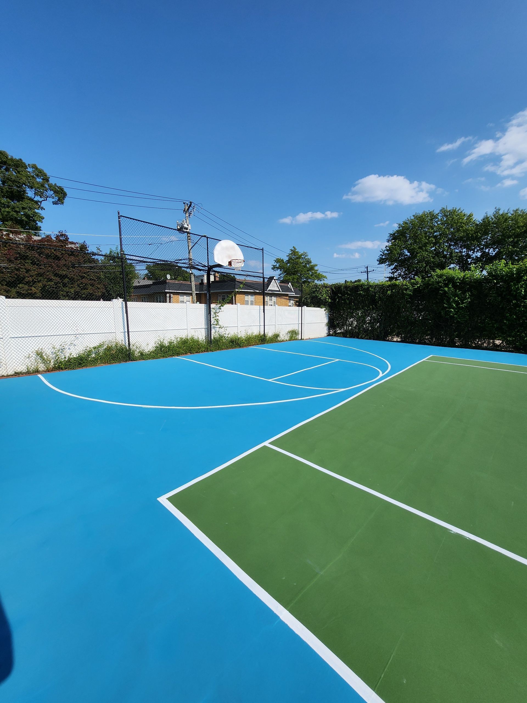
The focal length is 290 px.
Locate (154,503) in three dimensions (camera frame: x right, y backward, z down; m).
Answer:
(-1.12, -2.96, 1.57)

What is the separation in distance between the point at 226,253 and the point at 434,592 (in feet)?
42.7

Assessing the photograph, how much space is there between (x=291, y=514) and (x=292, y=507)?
0.36 ft

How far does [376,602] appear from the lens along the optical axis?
196 centimetres

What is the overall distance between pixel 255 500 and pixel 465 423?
165 inches

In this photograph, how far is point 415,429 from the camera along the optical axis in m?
4.76

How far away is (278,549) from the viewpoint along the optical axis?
2385 millimetres

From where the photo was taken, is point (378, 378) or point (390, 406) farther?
point (378, 378)

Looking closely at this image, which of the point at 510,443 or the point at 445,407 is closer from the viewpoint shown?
the point at 510,443

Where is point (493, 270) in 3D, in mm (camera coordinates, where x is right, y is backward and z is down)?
(10641, -13305, -3746)

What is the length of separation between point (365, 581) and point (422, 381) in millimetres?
6801

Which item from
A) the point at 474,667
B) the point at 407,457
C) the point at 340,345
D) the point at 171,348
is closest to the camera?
the point at 474,667

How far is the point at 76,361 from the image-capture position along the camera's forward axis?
29.9 ft

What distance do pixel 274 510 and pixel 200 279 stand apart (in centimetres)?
1626

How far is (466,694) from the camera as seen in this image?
4.90ft

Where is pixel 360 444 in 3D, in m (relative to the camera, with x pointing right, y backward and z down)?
(1.42, -4.21, 1.37)

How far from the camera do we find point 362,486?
3232mm

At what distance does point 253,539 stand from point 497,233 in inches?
1280

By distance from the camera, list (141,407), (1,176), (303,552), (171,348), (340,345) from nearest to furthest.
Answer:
(303,552) < (141,407) < (171,348) < (340,345) < (1,176)

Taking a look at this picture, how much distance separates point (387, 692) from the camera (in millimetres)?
1494

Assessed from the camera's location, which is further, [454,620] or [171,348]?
[171,348]

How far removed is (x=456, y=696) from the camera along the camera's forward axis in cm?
149

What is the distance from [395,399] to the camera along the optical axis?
6.27 metres
